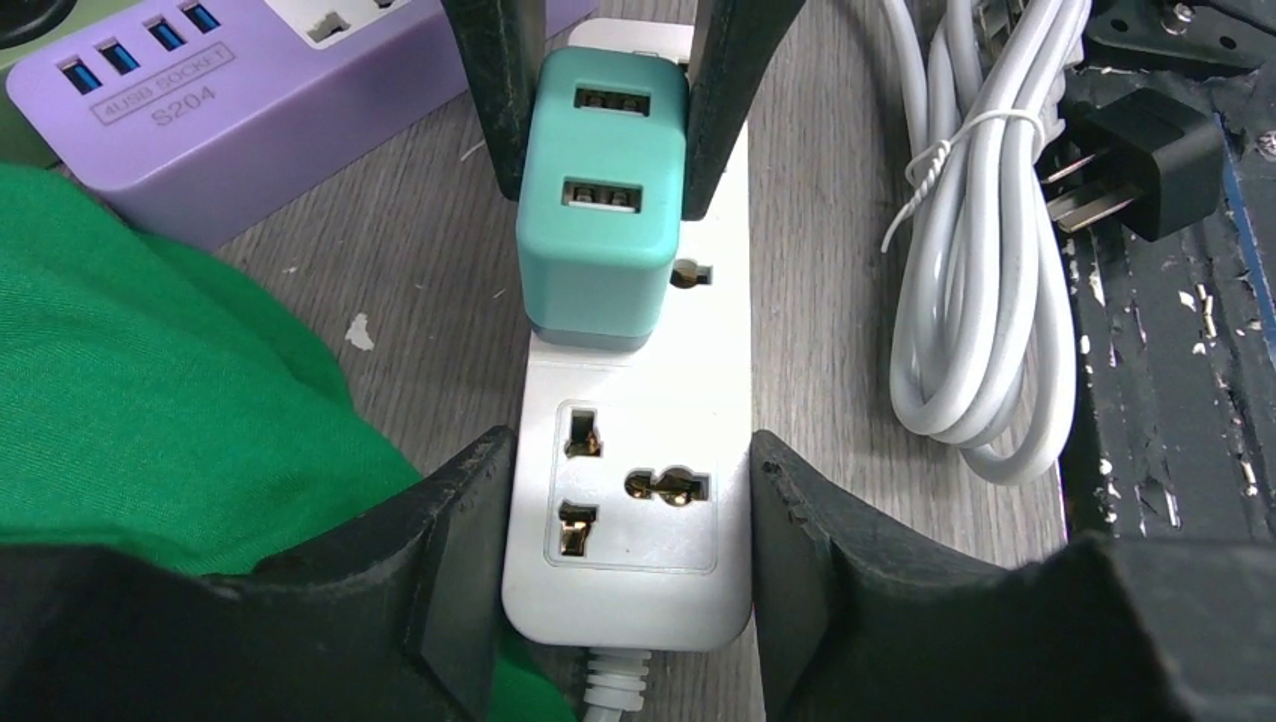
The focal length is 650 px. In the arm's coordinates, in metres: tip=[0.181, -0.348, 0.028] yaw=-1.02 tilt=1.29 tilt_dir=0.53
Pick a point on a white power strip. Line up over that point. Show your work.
White power strip: at (626, 567)
Spot straight below the gripper: (626, 443)
Error right in the image ≈ -0.001 m
Error up in the image ≈ -0.029 m
Image right, in the arm's axes = (cos(yaw), sin(yaw)) = (cos(-1.02), sin(-1.02)) = (0.523, -0.852)
Image up, in the arm's axes = (-sin(yaw), cos(yaw)) = (0.852, 0.523)
Move = error right × image right + error up × image up = -0.001 × (0.523, -0.852) + (-0.029) × (0.852, 0.523) = (-0.025, -0.014) m
Target = tip + move = (0.181, -0.348) + (-0.025, -0.014) = (0.156, -0.362) m
Distance to move = √((-0.025)² + (-0.014)²) = 0.029 m
Lined up already (within 0.02 m)? 0.029 ≥ 0.02, so no
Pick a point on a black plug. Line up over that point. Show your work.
Black plug: at (1145, 139)
Spot straight below the gripper: (626, 443)
Error right in the image ≈ 0.140 m
Error up in the image ≈ 0.083 m
Image right, in the arm's axes = (cos(yaw), sin(yaw)) = (cos(-1.02), sin(-1.02)) = (0.523, -0.852)
Image up, in the arm's axes = (-sin(yaw), cos(yaw)) = (0.852, 0.523)
Move = error right × image right + error up × image up = 0.140 × (0.523, -0.852) + 0.083 × (0.852, 0.523) = (0.144, -0.076) m
Target = tip + move = (0.181, -0.348) + (0.144, -0.076) = (0.325, -0.424) m
Distance to move = √(0.144² + (-0.076)²) = 0.163 m
Lined up already (within 0.02 m)? 0.163 ≥ 0.02, so no
